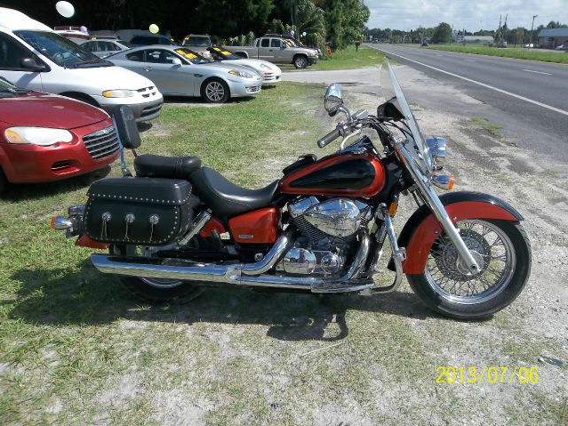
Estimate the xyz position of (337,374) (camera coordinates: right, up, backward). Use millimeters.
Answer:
(309, -937, -2557)

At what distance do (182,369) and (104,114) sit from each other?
4081 millimetres

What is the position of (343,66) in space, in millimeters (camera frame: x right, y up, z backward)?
(3468, 8545, -25707)

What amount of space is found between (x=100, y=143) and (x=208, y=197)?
9.75 feet

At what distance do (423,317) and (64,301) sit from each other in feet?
8.42

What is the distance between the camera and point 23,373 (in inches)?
99.7

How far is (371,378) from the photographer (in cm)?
253

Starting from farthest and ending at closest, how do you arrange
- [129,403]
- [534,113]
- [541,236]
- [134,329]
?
[534,113] → [541,236] → [134,329] → [129,403]

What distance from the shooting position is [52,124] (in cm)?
482

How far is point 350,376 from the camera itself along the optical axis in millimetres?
2541

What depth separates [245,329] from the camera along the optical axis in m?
2.95

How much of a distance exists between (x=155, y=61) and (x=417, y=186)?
1050 centimetres

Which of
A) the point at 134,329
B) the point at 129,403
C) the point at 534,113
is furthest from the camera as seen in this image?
the point at 534,113

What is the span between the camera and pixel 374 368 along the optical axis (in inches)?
102

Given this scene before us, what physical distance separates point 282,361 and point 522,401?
132 centimetres

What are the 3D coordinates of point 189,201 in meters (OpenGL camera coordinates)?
(-0.60, 0.07, -2.79)

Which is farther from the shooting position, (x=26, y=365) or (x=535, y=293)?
(x=535, y=293)

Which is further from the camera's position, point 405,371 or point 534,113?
point 534,113

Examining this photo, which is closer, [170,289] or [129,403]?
[129,403]

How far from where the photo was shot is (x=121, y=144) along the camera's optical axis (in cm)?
305

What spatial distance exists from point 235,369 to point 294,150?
473cm

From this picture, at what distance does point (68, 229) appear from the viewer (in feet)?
9.66

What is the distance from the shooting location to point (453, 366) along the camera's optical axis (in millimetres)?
2609
